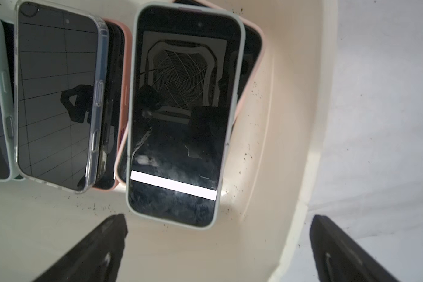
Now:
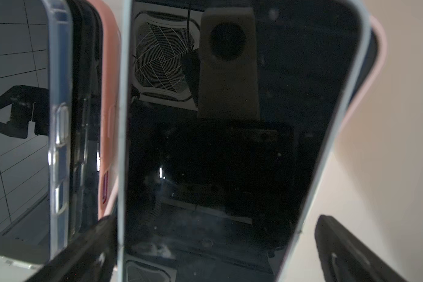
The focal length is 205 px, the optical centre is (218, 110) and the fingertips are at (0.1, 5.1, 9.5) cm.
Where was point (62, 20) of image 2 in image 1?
[104, 34]
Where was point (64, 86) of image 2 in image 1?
[103, 71]
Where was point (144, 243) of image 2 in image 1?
[142, 155]
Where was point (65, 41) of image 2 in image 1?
[105, 45]
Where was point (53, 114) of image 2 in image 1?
[96, 85]
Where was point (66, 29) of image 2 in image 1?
[106, 39]
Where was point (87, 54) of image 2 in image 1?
[115, 53]
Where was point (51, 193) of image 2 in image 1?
[90, 138]
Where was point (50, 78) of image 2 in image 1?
[96, 66]
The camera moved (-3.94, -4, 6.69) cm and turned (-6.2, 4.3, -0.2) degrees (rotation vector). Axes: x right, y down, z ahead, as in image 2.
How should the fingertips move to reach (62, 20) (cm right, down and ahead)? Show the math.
In image 1: (104, 34)
Lens distortion: small, but non-square pixels can throw off triangulation
Estimated depth ~ 8.7 cm
Right of the camera ~ -6.6 cm
Down from the camera ~ -3.6 cm
From the fingertips = (right, down, depth) - fingertips = (-6.6, -3.6, 8.7) - (0.1, 5.1, 9.5) = (-6.7, -8.7, -0.8) cm
Would the fingertips close on that exact spot? no
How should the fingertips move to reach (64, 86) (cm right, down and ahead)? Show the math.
In image 1: (103, 71)
Lens distortion: small, but non-square pixels can throw off triangulation
Estimated depth ~ 9.5 cm
Right of the camera = (x - centre x) * depth / focal length = (64 - 218) * 9.5 / 205 = -7.1 cm
Down from the camera = (y - centre y) * depth / focal length = (86 - 110) * 9.5 / 205 = -1.1 cm
From the fingertips = (right, down, depth) - fingertips = (-7.1, -1.1, 9.5) - (0.1, 5.1, 9.5) = (-7.2, -6.2, 0.0) cm
Would the fingertips close on that exact spot? no
